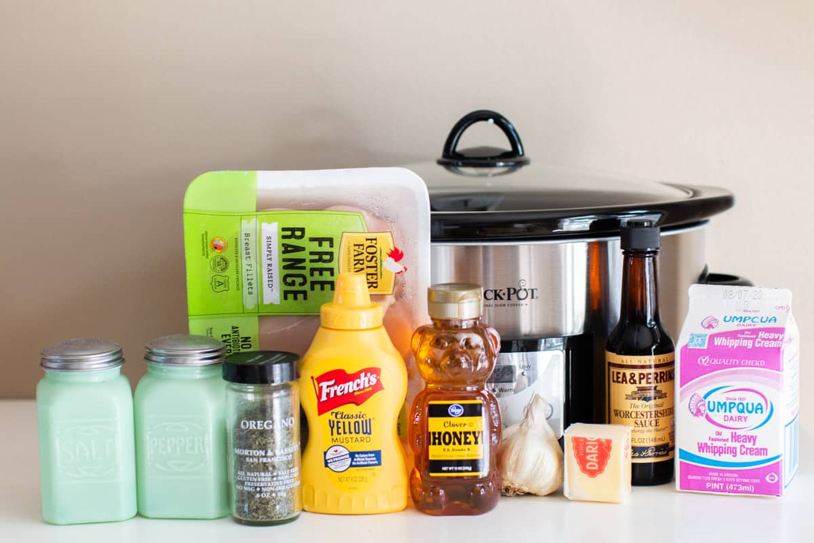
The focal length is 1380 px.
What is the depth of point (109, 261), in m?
1.259
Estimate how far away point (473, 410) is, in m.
0.906
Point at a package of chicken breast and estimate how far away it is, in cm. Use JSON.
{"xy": [304, 251], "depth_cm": 96.5}
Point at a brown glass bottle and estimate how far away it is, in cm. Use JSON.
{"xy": [642, 360], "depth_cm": 94.5}
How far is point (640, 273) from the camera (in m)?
0.951
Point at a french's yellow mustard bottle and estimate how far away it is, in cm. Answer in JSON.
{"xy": [353, 408], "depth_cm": 91.1}
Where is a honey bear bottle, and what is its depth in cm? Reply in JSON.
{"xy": [454, 407], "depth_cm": 90.6}
